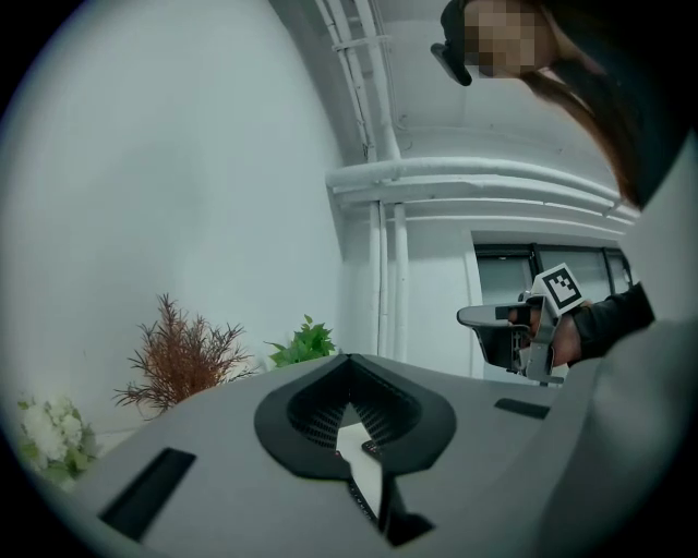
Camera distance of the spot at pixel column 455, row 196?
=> Roughly 1.081 metres.
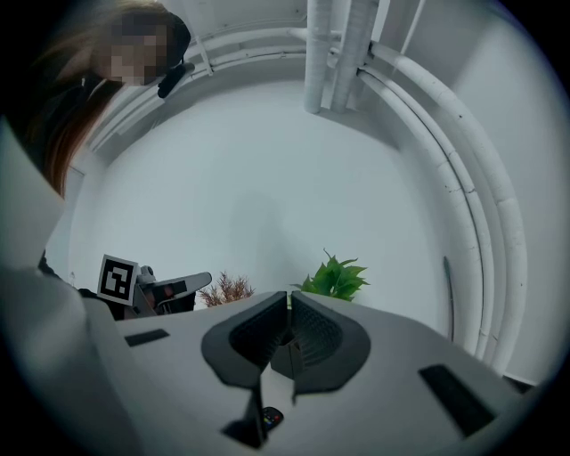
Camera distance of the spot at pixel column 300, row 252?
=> Roughly 0.580 metres.
